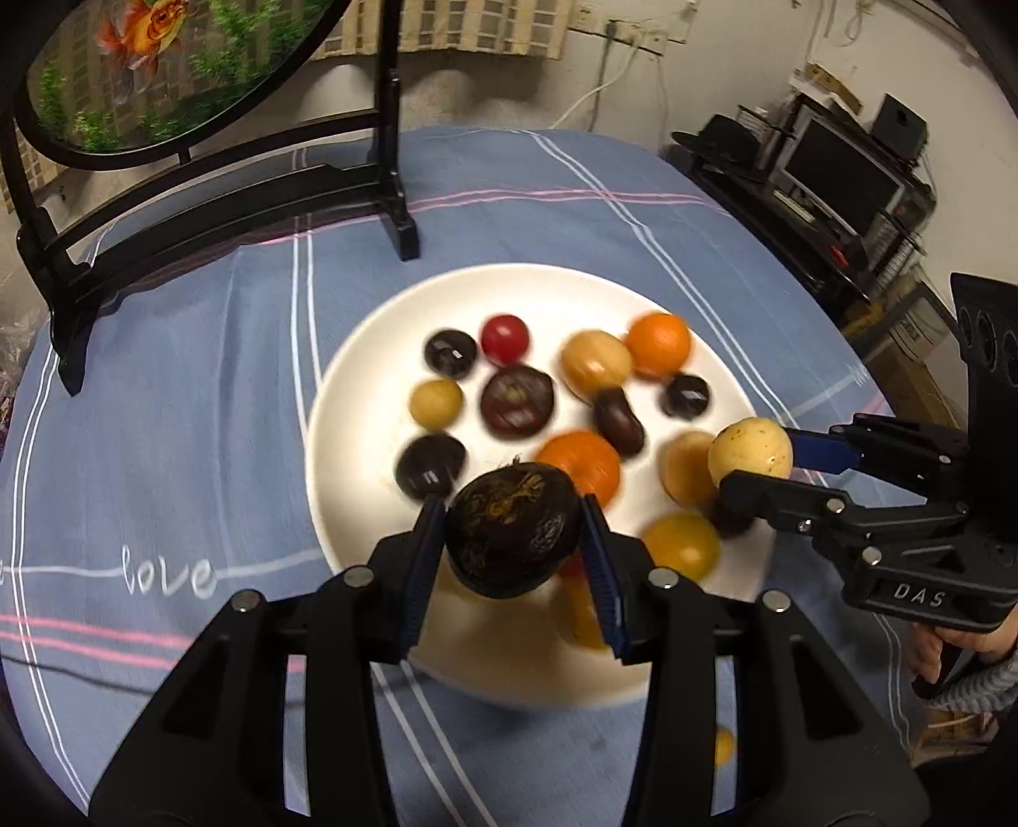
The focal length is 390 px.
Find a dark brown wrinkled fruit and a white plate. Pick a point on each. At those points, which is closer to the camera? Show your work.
Dark brown wrinkled fruit: at (616, 423), depth ≈ 18.7 cm
White plate: at (500, 650), depth ≈ 14.3 cm
Compare the depths: 14.3 < 18.7
Answer: white plate
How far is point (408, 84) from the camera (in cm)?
67.4
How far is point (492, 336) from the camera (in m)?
0.22
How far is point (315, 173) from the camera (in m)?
0.26
